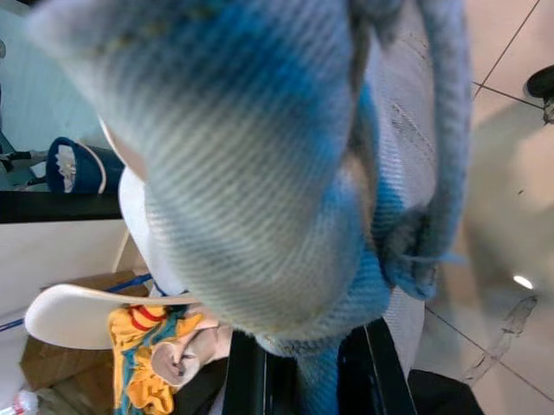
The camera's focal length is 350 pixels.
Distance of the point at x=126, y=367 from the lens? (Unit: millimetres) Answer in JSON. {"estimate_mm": 625}
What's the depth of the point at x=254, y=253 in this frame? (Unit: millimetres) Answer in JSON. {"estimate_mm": 56}
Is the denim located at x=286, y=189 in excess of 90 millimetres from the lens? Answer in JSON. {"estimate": false}
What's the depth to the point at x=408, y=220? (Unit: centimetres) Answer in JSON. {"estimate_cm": 6.2}
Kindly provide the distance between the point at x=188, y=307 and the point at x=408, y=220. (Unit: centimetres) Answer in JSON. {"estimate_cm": 61.1}
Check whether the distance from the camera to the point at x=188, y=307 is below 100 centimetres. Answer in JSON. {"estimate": true}
